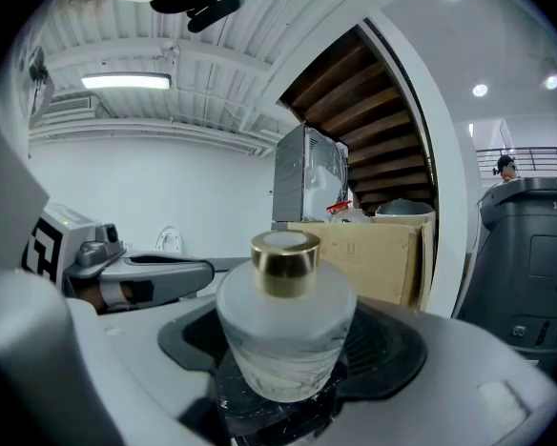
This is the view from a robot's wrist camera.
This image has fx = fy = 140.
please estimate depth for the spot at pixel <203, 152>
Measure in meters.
I'd estimate 2.312 m.
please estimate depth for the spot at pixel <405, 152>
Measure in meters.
I'd estimate 1.222 m.
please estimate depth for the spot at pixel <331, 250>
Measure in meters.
I'd estimate 0.434 m.
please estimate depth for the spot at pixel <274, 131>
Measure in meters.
I'd estimate 2.140 m.
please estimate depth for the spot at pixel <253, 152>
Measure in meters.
I'd estimate 2.718 m.
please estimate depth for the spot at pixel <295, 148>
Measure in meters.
I'd estimate 1.114 m.
